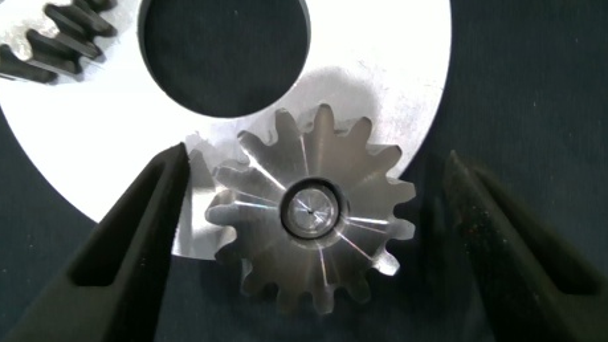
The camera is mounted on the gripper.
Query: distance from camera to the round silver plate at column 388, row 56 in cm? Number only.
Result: 13.1
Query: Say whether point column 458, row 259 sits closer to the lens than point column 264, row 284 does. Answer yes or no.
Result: No.
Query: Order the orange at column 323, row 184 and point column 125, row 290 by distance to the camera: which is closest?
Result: Not in the image.
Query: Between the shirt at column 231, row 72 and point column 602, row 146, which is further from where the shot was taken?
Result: Shirt not visible.
